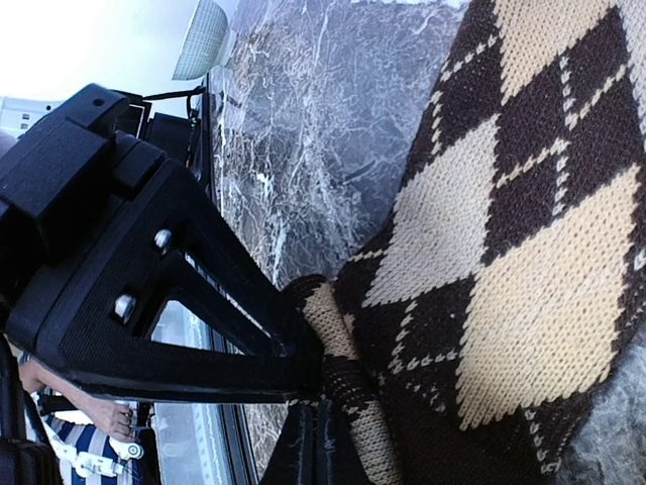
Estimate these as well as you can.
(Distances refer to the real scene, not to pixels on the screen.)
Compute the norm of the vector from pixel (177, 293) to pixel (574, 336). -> 10.5 centimetres
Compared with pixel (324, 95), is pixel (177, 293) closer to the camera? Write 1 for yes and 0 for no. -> 1
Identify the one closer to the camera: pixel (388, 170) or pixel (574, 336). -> pixel (574, 336)
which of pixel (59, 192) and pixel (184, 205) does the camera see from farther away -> pixel (184, 205)
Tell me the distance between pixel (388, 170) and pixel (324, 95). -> 6.5 centimetres
